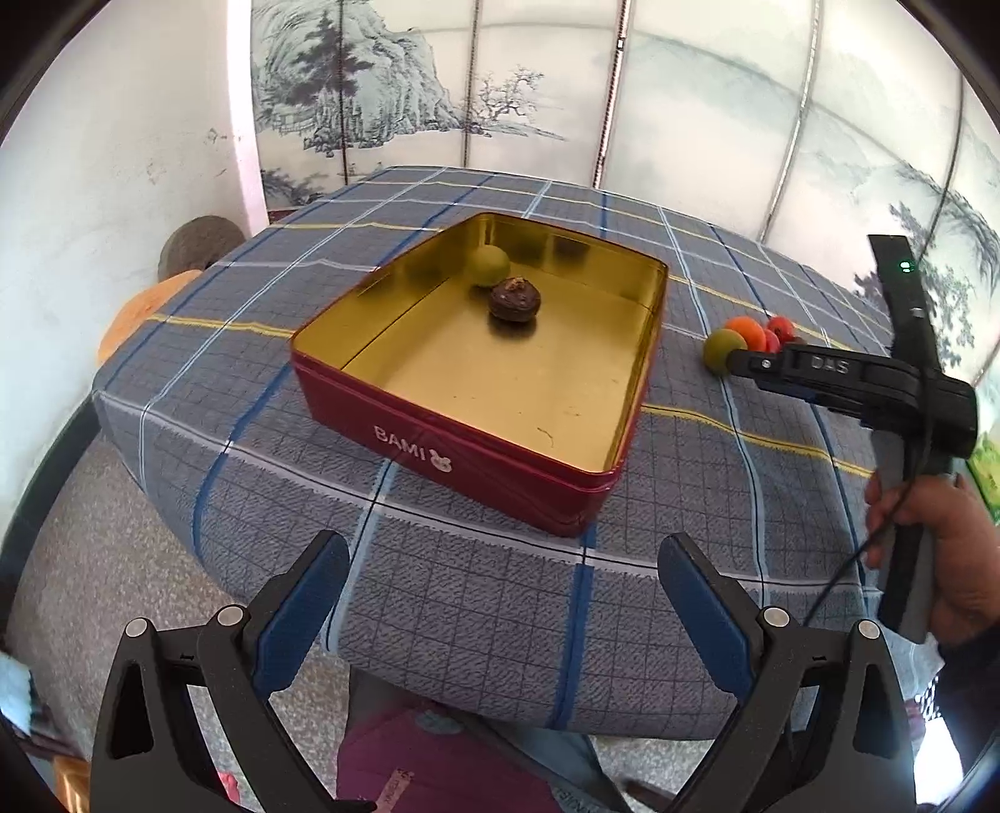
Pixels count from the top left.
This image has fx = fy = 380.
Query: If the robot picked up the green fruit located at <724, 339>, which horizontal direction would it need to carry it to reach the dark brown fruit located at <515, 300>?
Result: left
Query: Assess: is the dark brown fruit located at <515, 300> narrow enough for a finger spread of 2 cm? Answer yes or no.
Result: No
